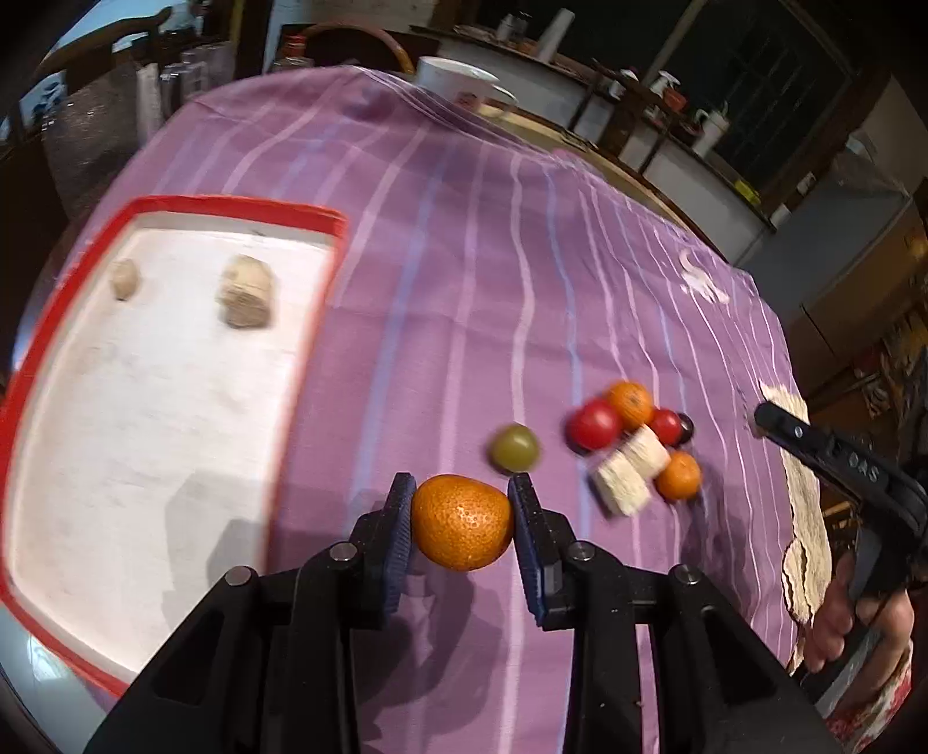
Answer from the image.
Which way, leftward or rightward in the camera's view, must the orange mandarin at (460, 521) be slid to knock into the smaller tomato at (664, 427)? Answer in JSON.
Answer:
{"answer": "rightward"}
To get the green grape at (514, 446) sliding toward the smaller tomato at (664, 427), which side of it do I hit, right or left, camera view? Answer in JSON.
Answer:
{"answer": "left"}
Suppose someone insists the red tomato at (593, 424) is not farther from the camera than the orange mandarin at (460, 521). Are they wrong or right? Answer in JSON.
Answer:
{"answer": "wrong"}
